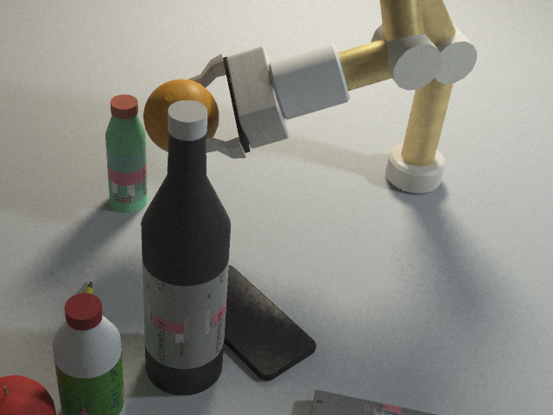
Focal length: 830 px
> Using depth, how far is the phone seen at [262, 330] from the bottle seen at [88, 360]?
Approximately 21.9 cm
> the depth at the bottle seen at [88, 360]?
Approximately 69.1 cm
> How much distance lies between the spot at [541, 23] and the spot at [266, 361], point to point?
Approximately 91.8 cm
